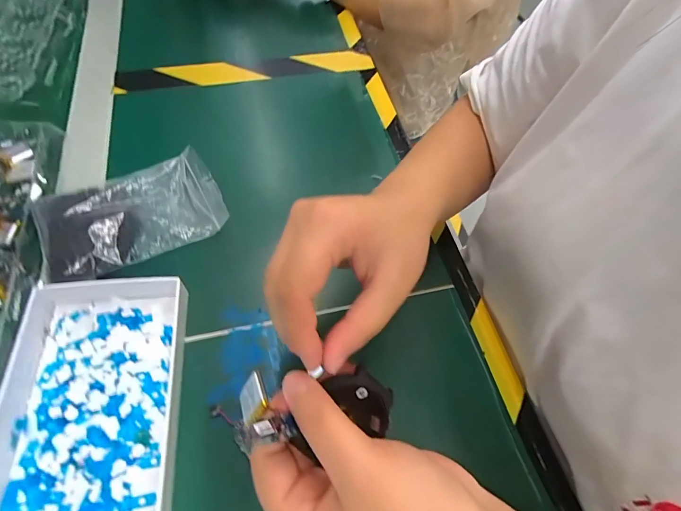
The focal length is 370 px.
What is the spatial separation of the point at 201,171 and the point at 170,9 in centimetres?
37.3

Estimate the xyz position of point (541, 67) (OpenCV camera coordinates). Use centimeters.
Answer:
(12.1, -11.3, 22.3)

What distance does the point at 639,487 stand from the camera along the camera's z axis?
165 mm

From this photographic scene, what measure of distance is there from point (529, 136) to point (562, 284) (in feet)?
0.333

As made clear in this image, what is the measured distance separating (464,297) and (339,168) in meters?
0.307

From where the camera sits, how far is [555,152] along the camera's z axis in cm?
20.7

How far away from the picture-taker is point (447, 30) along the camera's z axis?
512mm

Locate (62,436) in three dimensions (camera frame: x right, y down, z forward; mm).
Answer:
(-174, 114, 232)

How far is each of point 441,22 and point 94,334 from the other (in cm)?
54.0

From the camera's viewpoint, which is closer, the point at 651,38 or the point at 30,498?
the point at 651,38

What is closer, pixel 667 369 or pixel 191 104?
pixel 667 369

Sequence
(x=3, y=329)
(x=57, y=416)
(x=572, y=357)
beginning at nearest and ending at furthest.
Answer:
(x=572, y=357) → (x=57, y=416) → (x=3, y=329)

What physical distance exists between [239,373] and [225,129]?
317mm

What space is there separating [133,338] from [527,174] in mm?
290

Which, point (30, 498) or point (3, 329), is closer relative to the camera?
point (30, 498)

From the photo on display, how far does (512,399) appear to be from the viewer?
10.45 inches

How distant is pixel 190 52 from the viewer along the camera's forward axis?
59.8 centimetres

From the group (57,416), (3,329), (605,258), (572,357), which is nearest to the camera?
(605,258)

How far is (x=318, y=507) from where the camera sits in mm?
162

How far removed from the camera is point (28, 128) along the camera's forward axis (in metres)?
0.359

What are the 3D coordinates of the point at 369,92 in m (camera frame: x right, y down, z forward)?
(0.034, -0.189, 0.431)

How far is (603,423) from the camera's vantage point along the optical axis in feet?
0.610

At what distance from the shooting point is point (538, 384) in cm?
24.1
